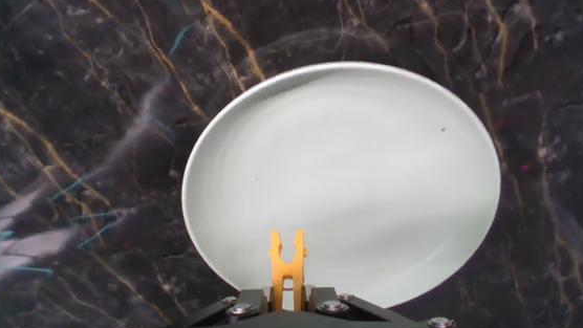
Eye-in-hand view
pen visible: no
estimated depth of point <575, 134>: 30.3 cm
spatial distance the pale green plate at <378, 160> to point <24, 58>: 22.1 cm
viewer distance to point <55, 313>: 39.5 cm
